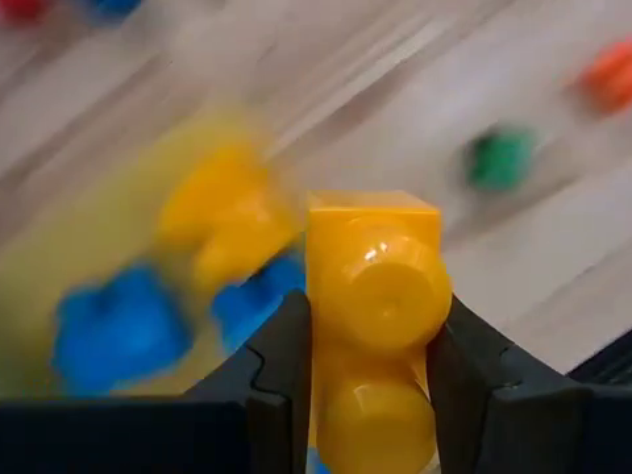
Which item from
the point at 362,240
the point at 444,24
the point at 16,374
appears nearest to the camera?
the point at 362,240

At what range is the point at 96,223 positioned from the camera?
26.6 centimetres

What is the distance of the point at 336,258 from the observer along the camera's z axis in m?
0.09

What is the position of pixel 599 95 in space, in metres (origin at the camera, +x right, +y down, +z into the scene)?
(0.178, -0.089, 0.263)

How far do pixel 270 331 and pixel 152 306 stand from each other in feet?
0.59

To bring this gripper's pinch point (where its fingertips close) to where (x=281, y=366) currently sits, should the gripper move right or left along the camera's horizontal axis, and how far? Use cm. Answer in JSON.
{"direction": "left", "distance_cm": 1.8}

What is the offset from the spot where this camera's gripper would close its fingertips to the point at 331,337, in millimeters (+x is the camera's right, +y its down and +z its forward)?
(-9, 2, -17)

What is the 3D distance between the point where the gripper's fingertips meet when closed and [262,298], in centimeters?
13.2

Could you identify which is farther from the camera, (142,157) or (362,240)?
(142,157)

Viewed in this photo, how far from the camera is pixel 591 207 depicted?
0.27 m

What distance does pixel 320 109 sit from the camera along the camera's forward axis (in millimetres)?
263

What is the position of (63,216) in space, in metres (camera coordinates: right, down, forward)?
(-0.156, -0.013, 0.266)

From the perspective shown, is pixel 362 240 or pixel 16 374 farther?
pixel 16 374

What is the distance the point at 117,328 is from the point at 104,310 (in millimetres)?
13

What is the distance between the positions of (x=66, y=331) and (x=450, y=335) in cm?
23.5

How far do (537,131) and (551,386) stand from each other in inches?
9.70

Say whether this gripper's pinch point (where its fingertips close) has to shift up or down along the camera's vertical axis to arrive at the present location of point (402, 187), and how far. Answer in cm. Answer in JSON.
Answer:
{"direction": "up", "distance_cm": 5.1}

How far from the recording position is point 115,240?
267mm

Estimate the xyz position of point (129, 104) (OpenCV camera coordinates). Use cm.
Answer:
(-11.3, -8.0, 26.0)

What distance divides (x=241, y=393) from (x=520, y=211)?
256 millimetres

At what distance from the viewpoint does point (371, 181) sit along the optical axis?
26.8cm

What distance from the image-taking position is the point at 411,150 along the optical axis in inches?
10.49

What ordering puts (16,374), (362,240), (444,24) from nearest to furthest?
(362,240) < (16,374) < (444,24)

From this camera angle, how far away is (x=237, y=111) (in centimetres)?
26.2

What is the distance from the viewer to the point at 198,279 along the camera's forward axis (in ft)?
0.88

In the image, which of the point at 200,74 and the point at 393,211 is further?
the point at 200,74

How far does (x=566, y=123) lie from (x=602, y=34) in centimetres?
5.7
